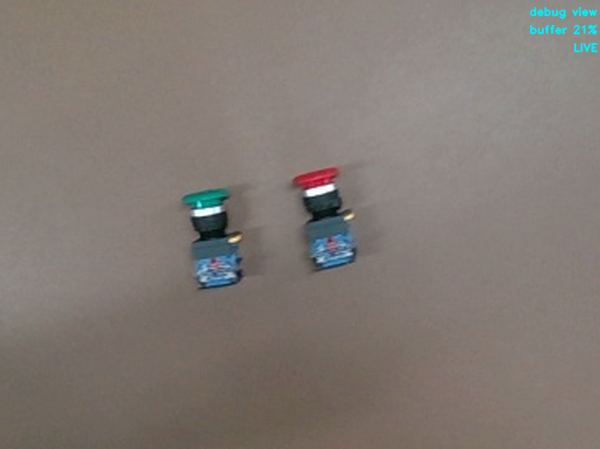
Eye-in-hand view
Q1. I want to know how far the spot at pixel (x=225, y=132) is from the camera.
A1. 548 millimetres

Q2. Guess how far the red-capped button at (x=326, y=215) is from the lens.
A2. 521 millimetres

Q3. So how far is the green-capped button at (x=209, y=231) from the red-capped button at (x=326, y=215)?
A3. 97 millimetres

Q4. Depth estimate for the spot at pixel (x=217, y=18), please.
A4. 541 millimetres

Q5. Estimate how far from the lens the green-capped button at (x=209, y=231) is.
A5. 530 millimetres

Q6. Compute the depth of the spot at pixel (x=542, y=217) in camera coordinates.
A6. 523 millimetres

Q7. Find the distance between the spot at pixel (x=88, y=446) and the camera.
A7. 583 millimetres

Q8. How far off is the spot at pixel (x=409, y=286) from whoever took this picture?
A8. 540 millimetres

